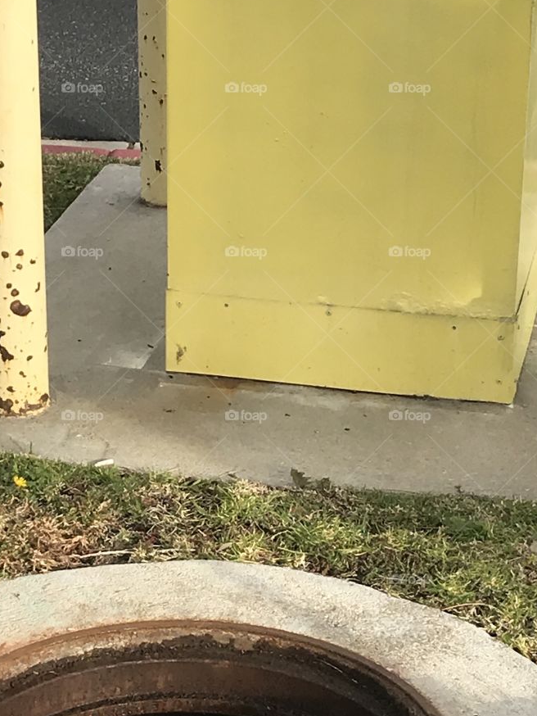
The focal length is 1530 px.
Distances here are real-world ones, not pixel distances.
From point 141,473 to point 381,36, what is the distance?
61.3 inches

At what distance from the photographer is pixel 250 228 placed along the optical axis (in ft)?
16.7

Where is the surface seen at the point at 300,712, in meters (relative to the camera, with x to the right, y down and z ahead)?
(0.08, 0.89, 3.84)

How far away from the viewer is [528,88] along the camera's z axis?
4.81 meters

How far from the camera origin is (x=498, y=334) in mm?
5084

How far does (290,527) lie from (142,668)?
2.50ft

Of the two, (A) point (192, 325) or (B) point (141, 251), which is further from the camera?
(B) point (141, 251)

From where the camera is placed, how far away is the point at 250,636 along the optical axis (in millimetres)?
3892

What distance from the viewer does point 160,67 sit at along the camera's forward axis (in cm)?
633

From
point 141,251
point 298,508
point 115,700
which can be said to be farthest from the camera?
point 141,251

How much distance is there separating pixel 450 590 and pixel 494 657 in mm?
309

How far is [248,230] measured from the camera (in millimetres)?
5104

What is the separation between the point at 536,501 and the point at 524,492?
0.25 ft

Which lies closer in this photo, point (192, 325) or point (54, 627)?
point (54, 627)

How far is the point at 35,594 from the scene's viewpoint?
406 centimetres

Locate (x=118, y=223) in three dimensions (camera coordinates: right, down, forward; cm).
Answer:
(-65, -58, 656)

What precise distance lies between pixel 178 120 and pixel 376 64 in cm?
68

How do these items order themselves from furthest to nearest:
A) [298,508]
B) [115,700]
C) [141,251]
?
[141,251]
[298,508]
[115,700]

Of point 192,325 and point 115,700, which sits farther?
point 192,325

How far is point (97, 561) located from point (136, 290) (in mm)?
1918

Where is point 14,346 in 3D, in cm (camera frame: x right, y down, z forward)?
(-82, -4, 494)

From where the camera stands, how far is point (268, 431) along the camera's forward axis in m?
5.01

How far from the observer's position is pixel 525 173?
5003 millimetres
